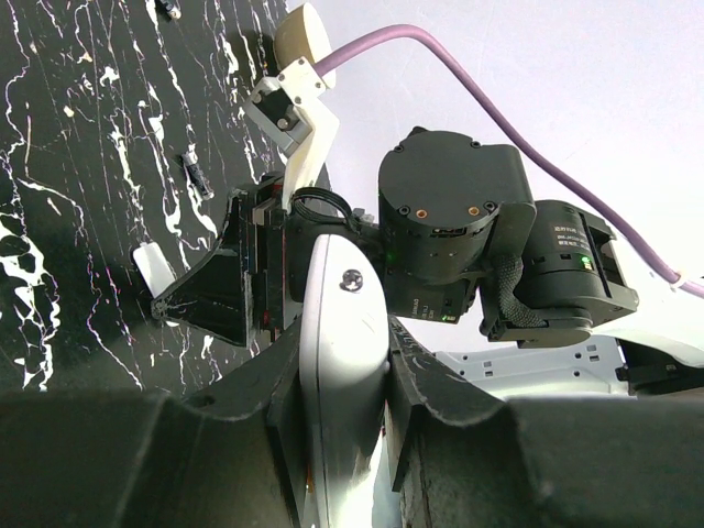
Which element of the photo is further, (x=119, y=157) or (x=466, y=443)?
(x=119, y=157)

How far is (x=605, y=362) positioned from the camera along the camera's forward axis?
0.415m

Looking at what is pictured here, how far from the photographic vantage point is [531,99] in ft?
2.321

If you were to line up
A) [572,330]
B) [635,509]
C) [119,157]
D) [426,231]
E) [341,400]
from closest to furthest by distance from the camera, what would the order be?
[635,509]
[341,400]
[426,231]
[572,330]
[119,157]

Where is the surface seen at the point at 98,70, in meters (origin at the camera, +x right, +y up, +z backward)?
(-0.174, 0.135, -0.290)

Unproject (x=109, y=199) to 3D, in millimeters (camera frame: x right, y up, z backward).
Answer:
(-160, 45, -279)

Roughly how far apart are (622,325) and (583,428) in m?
0.299

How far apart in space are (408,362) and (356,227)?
160mm

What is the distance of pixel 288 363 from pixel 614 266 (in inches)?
9.28

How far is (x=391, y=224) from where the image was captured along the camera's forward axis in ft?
0.639

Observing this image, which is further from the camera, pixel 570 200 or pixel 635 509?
pixel 570 200

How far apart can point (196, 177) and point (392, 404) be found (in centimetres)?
32.2

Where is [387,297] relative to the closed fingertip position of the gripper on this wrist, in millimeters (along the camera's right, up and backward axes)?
(22, 2, -99)

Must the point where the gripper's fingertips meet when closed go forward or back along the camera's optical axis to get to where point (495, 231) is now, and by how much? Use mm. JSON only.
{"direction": "forward", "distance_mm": 49}

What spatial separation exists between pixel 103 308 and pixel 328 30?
2.220ft

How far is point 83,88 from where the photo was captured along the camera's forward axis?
10.82 inches

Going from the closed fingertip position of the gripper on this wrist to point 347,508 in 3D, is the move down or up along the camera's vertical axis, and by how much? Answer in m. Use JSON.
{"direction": "down", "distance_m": 0.041}

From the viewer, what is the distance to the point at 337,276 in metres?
0.099

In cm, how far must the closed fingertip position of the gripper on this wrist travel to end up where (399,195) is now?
6.5

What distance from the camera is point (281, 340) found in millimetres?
117

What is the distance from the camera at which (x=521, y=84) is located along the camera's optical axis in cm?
70.6

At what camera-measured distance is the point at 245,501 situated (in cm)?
6.0

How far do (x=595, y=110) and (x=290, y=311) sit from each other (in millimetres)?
670

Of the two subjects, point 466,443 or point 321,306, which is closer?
point 466,443

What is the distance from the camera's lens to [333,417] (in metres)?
0.092

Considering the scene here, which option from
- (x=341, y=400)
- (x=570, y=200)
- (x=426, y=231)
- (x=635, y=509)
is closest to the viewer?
(x=635, y=509)

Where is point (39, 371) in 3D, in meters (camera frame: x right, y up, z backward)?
(-0.161, -0.053, -0.217)
